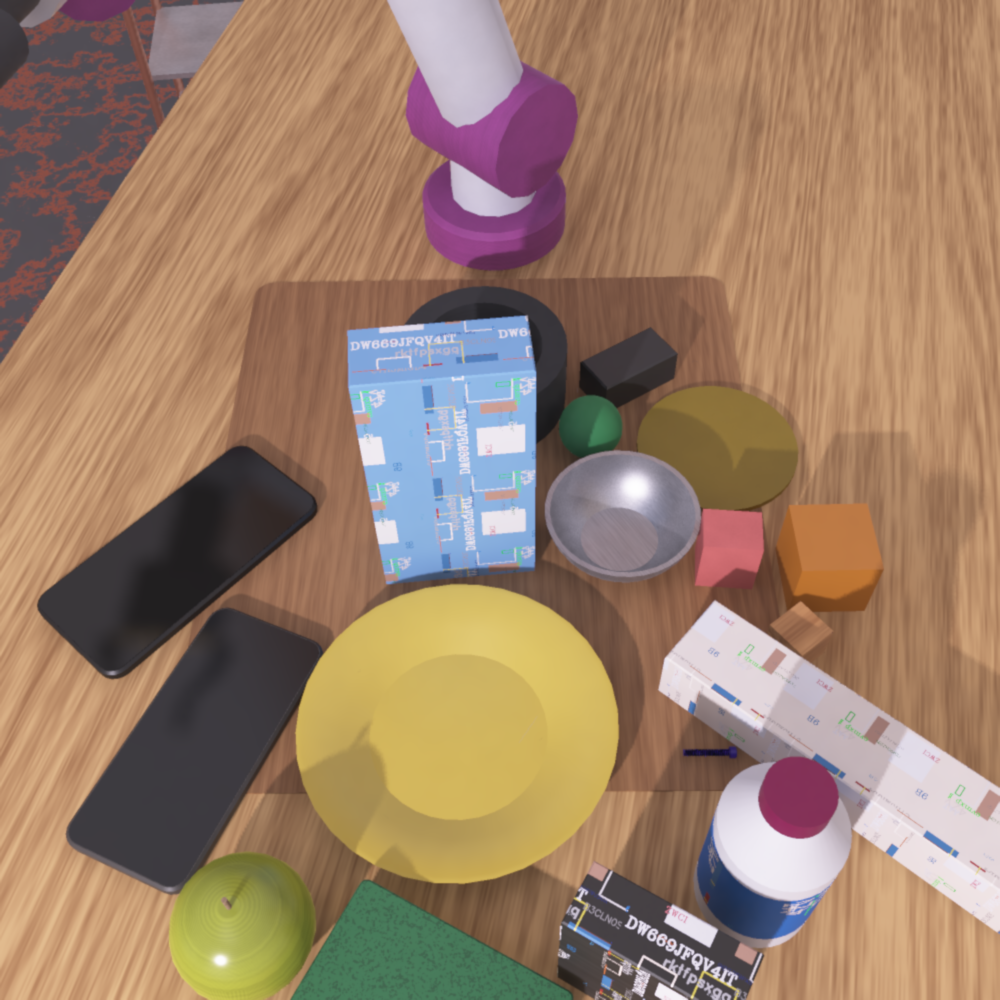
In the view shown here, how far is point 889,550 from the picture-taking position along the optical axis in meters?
0.667

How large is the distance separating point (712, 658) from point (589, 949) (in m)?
0.174

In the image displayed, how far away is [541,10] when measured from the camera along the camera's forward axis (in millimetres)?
1023

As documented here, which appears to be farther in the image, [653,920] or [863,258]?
[863,258]

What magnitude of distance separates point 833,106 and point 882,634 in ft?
1.642

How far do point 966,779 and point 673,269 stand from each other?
1.377ft

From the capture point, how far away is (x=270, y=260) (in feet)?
2.724

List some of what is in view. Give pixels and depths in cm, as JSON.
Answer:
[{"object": "cube", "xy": [801, 632], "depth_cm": 60.7}]

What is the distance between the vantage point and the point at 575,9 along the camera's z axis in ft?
3.354

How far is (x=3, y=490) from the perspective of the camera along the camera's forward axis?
2.324 feet

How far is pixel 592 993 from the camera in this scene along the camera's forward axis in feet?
1.693

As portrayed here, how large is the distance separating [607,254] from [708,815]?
0.426m

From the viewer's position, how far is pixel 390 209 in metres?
0.862

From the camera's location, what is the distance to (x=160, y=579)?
65.5 cm

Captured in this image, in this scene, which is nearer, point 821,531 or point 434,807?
point 434,807

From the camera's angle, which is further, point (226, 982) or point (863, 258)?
point (863, 258)

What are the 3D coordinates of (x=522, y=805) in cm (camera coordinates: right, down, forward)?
(1.1, 15.5, 57.1)

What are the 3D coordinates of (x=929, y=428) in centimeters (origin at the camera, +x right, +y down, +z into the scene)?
(27.6, -4.6, 72.2)
